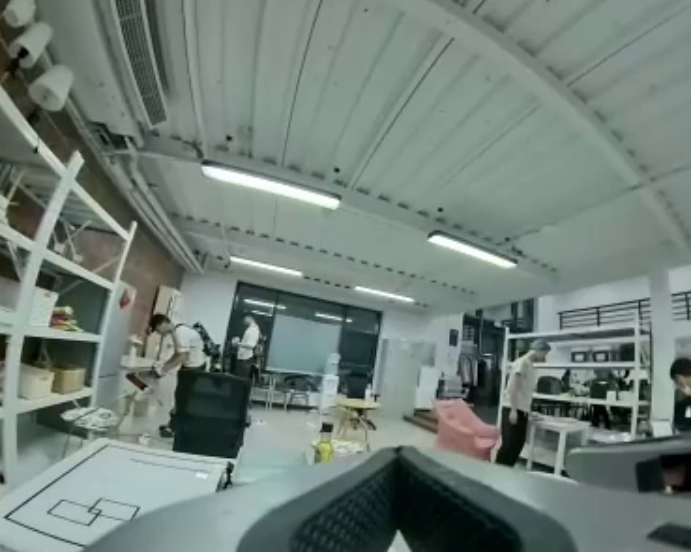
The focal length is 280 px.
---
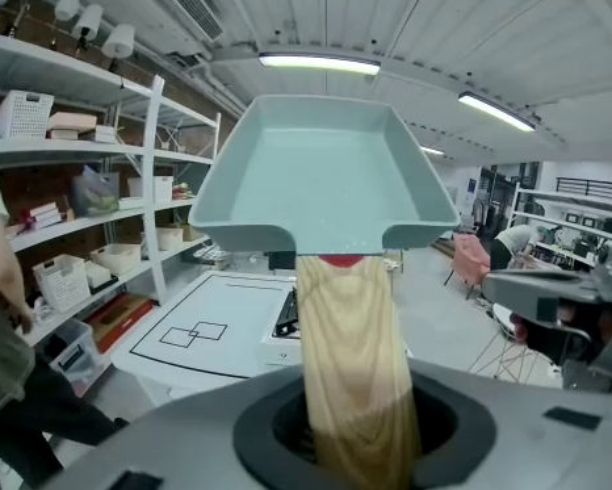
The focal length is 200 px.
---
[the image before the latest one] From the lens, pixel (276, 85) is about 1.9 m away.
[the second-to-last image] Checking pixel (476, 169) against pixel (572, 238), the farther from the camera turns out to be pixel (572, 238).
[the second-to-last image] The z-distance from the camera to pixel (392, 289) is 5.0 m.
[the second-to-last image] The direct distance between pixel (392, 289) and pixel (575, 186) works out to 3.3 m.
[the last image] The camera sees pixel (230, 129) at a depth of 3.7 m.
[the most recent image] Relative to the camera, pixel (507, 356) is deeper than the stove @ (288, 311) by 0.6 m.
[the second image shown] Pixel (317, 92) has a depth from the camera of 3.1 m.
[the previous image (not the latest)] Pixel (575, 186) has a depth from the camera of 2.0 m.
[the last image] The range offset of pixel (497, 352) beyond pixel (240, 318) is 0.6 m.
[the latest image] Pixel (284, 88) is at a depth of 3.1 m.
